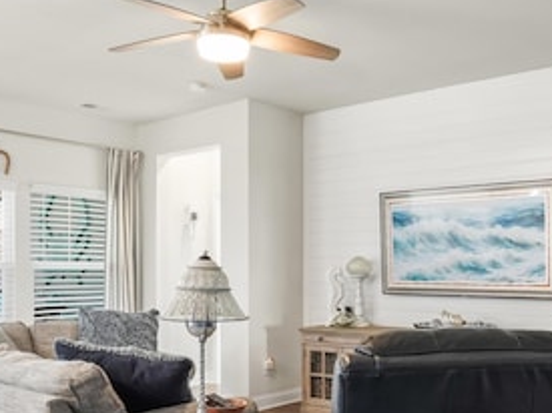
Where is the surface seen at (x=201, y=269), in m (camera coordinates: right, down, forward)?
(-0.28, 0.26, 2.61)

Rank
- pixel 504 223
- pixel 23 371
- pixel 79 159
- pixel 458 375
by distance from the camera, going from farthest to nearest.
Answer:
1. pixel 79 159
2. pixel 504 223
3. pixel 23 371
4. pixel 458 375

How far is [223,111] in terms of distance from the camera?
6.08 m

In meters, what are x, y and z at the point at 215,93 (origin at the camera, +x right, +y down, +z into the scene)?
(-0.48, -0.94, 5.68)

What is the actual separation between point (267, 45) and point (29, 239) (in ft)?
12.1

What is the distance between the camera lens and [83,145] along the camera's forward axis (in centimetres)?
661

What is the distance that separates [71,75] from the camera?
17.3ft

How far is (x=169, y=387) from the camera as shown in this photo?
110 inches

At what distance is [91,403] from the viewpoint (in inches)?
102

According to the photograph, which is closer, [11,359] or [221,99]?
[11,359]

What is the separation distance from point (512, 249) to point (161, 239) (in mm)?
3654

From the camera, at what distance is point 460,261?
4.99 metres

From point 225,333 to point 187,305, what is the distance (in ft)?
10.9

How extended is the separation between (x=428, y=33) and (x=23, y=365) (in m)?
2.94

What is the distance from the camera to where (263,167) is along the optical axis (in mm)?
5873

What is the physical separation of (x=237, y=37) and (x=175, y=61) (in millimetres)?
1599

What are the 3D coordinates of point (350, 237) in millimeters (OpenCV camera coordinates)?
(685, 287, 5804)

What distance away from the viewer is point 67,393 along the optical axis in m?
2.53

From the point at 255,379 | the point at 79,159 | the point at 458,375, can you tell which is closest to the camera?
the point at 458,375

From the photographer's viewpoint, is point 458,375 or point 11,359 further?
point 11,359

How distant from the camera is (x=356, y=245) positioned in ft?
18.9

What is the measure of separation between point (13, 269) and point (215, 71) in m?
2.67

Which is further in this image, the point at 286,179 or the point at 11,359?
the point at 286,179
